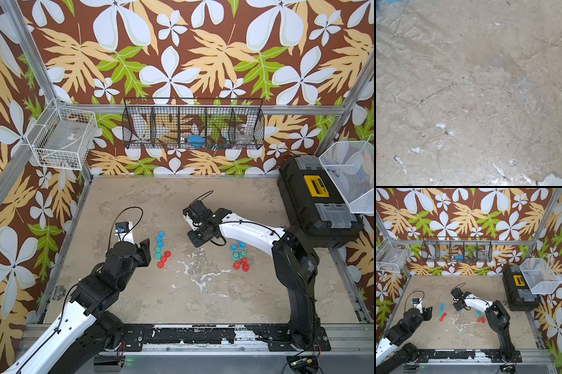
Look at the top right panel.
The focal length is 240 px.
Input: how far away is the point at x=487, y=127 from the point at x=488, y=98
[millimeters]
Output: Around 16 mm, point to point.
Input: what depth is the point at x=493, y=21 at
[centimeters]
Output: Roughly 15 cm from the viewpoint.
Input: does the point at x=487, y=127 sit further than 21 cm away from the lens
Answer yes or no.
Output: no
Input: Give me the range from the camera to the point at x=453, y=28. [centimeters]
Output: Around 16 cm.
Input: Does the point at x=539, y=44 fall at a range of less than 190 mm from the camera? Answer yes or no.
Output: yes
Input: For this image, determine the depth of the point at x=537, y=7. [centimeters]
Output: Roughly 14 cm.
